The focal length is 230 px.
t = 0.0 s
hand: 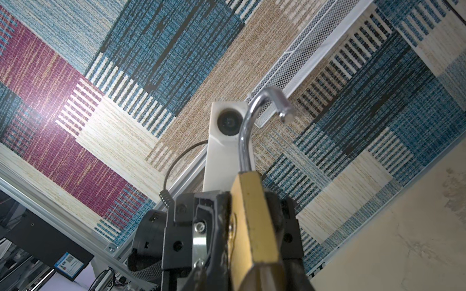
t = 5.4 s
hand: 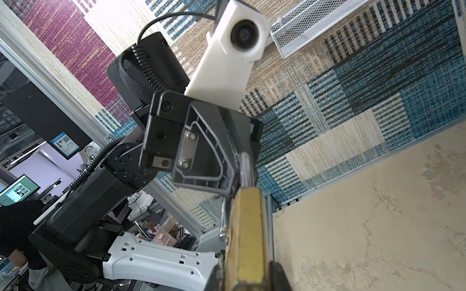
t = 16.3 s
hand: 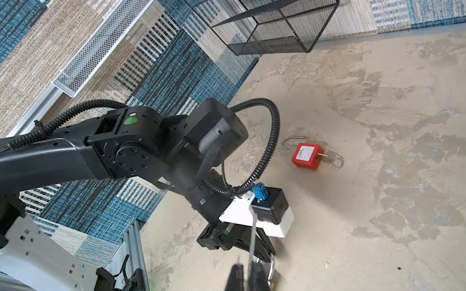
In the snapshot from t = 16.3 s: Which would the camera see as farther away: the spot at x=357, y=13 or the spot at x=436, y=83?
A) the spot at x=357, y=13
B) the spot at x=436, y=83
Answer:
A)
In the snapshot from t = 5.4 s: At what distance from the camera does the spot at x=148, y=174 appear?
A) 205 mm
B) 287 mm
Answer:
B)
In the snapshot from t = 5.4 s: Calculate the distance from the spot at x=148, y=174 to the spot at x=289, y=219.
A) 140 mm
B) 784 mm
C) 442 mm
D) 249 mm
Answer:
C)
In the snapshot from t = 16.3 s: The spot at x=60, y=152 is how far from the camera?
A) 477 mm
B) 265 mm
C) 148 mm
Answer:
B)
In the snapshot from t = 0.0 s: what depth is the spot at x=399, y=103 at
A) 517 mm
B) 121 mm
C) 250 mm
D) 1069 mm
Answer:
A)
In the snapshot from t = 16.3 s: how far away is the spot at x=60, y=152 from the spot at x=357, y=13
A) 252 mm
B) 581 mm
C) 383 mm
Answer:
B)
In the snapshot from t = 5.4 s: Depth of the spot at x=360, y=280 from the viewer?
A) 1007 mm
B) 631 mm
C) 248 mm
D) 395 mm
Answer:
D)
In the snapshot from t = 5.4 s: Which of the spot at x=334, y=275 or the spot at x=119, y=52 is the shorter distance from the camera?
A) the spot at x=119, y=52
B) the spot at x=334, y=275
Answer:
B)
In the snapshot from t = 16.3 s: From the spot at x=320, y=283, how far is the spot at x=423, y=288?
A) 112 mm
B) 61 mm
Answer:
A)
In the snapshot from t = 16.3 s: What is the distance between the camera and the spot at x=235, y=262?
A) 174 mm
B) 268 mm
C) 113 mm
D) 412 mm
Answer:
D)
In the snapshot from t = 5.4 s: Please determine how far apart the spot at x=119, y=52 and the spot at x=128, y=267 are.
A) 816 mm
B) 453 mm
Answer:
B)
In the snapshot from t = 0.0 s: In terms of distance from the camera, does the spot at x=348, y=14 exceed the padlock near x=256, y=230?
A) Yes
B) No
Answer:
A)
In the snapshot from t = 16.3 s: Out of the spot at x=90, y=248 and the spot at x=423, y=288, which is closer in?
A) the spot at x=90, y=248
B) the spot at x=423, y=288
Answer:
B)
